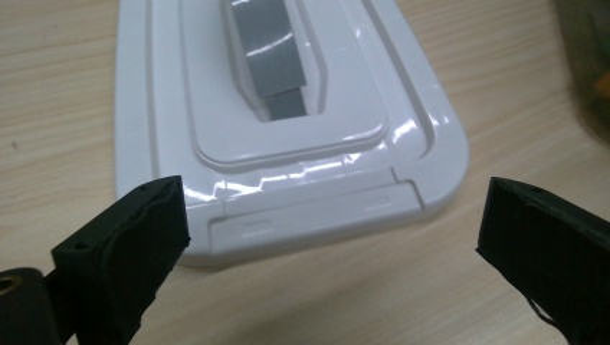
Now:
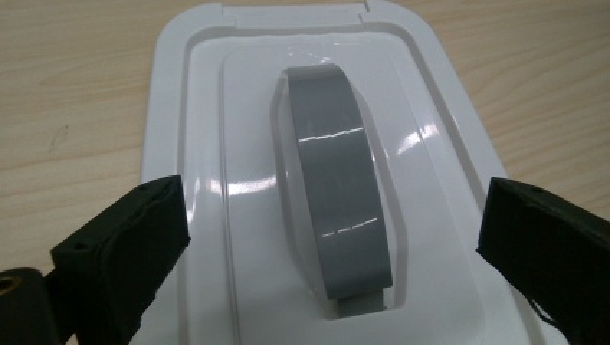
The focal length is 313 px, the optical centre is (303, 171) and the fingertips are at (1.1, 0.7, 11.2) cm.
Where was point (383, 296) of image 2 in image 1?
[306, 106]
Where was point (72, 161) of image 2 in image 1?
[62, 48]
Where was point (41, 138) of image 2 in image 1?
[34, 34]
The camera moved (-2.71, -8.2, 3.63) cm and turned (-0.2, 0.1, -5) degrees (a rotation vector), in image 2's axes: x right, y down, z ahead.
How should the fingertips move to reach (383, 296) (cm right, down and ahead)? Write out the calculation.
Same point in image 1: (306, 106)
Lens distortion: small
Without the rotation = (306, 106) rotated by (0.2, -0.1, 5) degrees = (311, 105)
Parallax in y = 105 - 296 = -191 px
Pixels from centre = 105 - 171 = -66 px
Depth = (focal length · move down - pixels from centre · move ahead) / parallax = (313 · (-8.2) - (-66) · 3.63) / (-191) = (-2566.6 - (-239.58)) / (-191) = -2327.02 / (-191) = 12.2 cm
Right of the camera = (x - centre x) · depth / focal length = (383 - 303) · 12.2 / 313 = 3.1 cm
Down from the camera = (y - centre y) · depth / focal length = (296 - 171) · 12.2 / 313 = 4.9 cm
From the fingertips = (right, down, depth) - fingertips = (3.1, 4.9, 12.2) - (1.1, 0.7, 11.2) = (2.0, 4.2, 1.0) cm
Between the fingers? no
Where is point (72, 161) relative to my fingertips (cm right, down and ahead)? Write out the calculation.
Same point in image 1: (62, 48)
Lens distortion: small
Without the rotation = (62, 48) rotated by (0.2, -0.1, 5) degrees = (72, 26)
Parallax in y = 26 - 161 = -135 px
Pixels from centre = 26 - 171 = -145 px
Depth = (focal length · move down - pixels from centre · move ahead) / parallax = (313 · (-8.2) - (-145) · 3.63) / (-135) = (-2566.6 - (-526.35)) / (-135) = -2040.25 / (-135) = 15.1 cm
Right of the camera ≈ -11.3 cm
Down from the camera ≈ -0.5 cm
From the fingertips = (right, down, depth) - fingertips = (-11.3, -0.5, 15.1) - (1.1, 0.7, 11.2) = (-12.4, -1.2, 3.9) cm
Between the fingers? no
